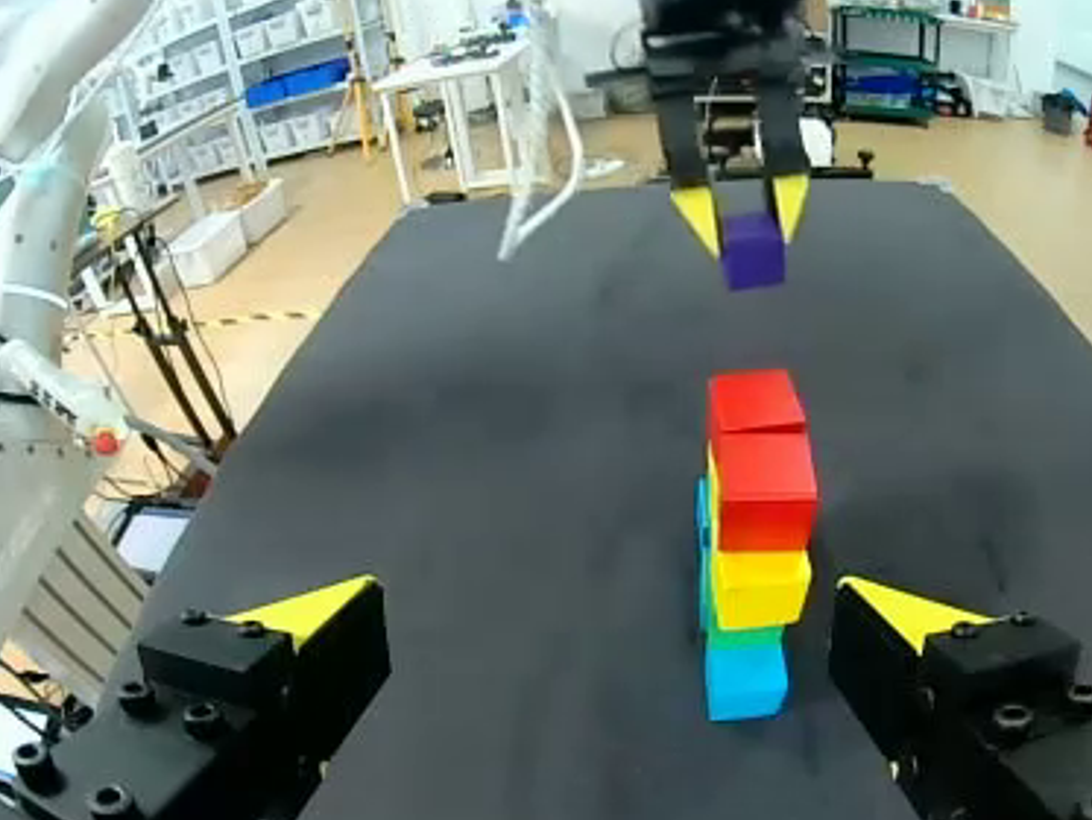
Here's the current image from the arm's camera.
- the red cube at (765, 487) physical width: 3.2 cm
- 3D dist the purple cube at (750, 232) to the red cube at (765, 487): 15.7 cm
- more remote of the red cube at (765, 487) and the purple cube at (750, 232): The purple cube
